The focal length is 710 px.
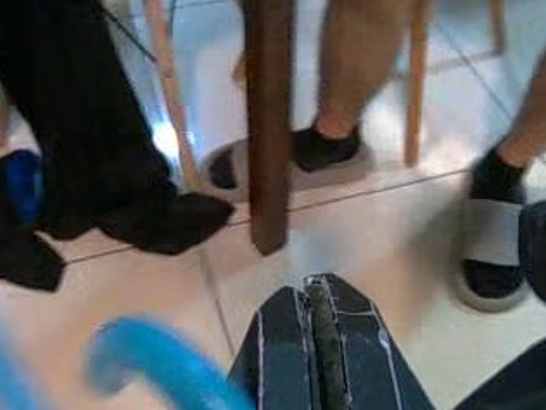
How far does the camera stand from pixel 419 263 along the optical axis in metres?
1.101

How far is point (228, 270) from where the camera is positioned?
1.081 metres

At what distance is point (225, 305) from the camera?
3.395ft

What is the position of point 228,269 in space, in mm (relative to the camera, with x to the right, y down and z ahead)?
(-69, 99, 1084)

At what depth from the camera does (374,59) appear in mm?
918

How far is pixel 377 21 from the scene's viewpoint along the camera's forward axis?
33.53 inches

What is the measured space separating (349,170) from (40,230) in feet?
1.732

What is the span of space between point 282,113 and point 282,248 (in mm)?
287

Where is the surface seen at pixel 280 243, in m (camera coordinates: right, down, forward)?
(0.011, 0.060, 1.112)

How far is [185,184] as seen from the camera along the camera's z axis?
45.80 inches

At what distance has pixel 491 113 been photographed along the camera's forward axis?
1.335 meters

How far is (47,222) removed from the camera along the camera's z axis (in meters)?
1.100

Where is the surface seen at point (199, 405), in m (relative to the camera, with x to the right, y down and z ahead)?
(-0.008, 0.021, 0.072)

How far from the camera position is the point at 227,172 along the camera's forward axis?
3.881 ft

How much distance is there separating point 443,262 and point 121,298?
49.7cm

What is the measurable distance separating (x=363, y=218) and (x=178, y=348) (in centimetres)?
109.1

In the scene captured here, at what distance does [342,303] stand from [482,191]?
3.392 feet
